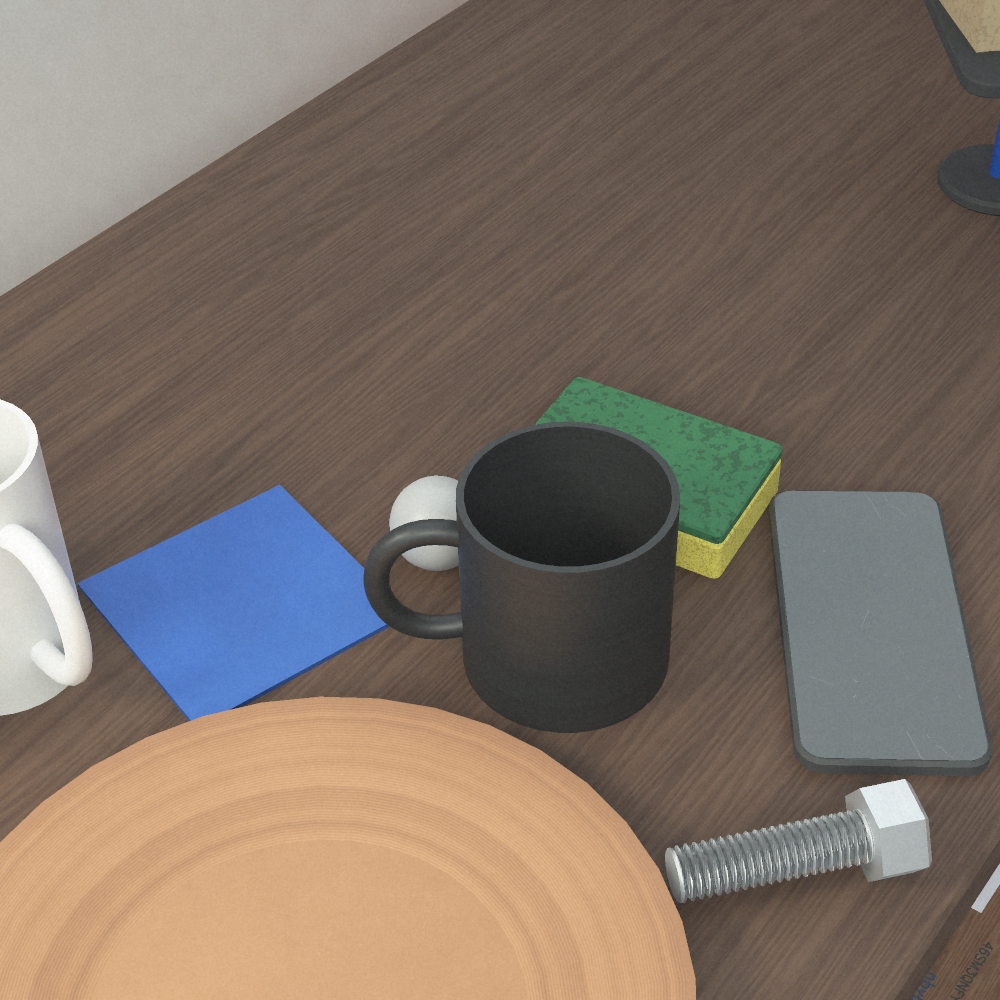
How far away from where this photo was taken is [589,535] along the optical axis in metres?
0.723

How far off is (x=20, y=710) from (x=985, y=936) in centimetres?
107.8

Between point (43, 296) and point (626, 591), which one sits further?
point (43, 296)

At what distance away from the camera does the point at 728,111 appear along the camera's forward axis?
1.027 meters

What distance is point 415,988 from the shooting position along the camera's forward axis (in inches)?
23.60

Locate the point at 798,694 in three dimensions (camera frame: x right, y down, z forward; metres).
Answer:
(0.115, 0.075, 0.687)

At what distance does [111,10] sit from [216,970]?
2.152ft

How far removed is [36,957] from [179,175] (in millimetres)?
677

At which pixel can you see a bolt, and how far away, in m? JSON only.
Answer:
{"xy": [814, 845], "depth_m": 0.617}

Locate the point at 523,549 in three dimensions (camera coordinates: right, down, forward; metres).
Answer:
(0.010, 0.020, 0.725)

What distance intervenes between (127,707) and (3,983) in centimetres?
13.4

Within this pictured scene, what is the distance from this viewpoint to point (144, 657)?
71.6 centimetres

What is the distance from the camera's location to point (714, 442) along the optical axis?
770 millimetres

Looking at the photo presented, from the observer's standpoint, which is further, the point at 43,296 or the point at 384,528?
the point at 43,296

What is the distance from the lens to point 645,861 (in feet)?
2.022

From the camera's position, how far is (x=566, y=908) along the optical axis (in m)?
0.614

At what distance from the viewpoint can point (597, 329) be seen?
0.875 m

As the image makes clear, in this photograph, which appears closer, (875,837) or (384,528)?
(875,837)

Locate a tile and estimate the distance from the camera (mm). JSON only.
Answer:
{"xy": [237, 604], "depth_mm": 737}
